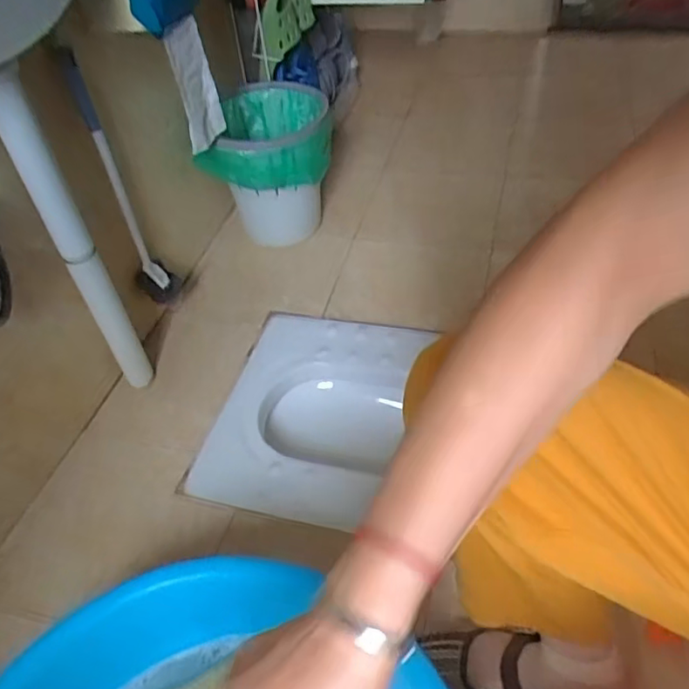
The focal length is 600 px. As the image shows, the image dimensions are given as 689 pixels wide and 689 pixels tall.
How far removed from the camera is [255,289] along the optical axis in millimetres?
1197

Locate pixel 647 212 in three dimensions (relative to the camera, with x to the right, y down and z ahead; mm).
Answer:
(132, -57, 263)

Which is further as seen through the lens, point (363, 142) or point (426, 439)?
point (363, 142)

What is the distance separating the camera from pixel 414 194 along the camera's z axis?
158.9 cm

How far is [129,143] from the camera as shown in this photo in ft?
3.400

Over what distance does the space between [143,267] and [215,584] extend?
2.075 ft

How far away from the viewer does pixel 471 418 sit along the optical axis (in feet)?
0.952

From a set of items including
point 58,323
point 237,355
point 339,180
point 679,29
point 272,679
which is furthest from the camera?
point 679,29

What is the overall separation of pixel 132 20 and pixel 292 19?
1.651 feet

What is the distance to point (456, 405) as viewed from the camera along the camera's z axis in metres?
0.295

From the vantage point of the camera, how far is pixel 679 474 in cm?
40.9

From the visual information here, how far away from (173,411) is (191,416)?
0.033m

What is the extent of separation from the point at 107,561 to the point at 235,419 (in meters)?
0.303

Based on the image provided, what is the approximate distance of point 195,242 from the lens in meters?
1.245

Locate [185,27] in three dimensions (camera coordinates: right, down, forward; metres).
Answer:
(-0.244, -0.487, 0.928)

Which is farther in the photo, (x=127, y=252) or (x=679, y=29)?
(x=679, y=29)

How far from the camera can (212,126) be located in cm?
105.6

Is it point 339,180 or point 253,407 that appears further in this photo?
point 339,180

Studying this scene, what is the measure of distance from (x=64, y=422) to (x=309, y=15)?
1.015 metres

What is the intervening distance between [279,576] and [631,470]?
391mm

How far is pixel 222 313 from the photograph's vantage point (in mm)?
1169

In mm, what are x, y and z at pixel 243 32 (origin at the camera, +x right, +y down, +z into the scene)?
(-209, -646, 1253)

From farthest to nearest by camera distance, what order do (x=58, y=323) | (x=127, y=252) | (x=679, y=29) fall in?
(x=679, y=29)
(x=127, y=252)
(x=58, y=323)
